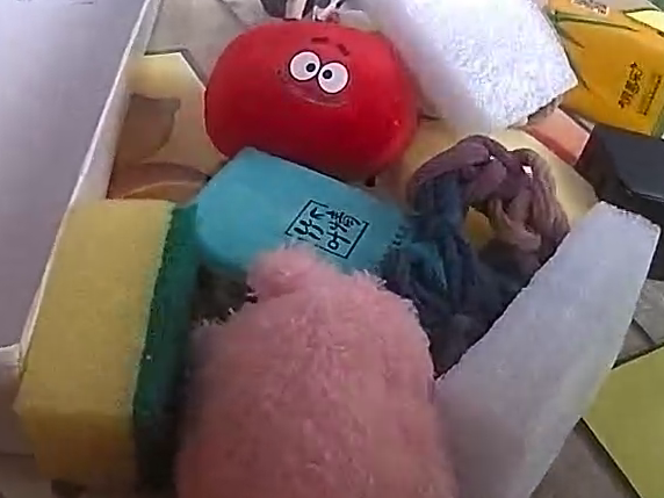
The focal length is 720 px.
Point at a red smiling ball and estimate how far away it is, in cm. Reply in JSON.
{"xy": [322, 98], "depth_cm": 19.7}
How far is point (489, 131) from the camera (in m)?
0.205
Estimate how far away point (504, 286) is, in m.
0.179
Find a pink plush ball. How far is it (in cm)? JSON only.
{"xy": [315, 481], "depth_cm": 11.4}
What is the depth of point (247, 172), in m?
0.198
